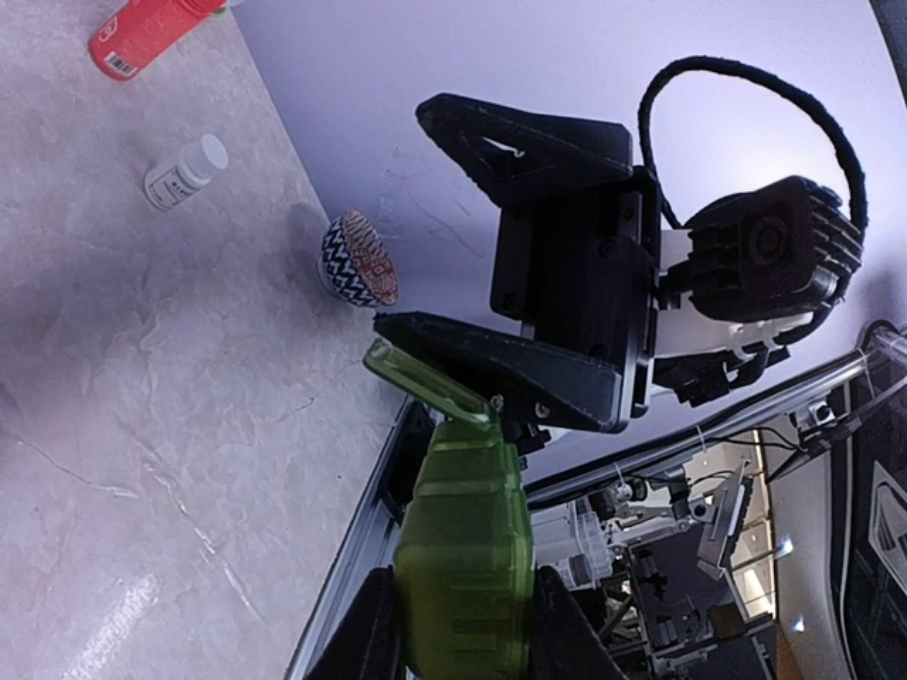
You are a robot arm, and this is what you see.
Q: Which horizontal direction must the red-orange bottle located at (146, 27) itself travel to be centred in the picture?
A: Right
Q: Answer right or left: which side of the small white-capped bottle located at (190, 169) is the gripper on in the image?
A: Right
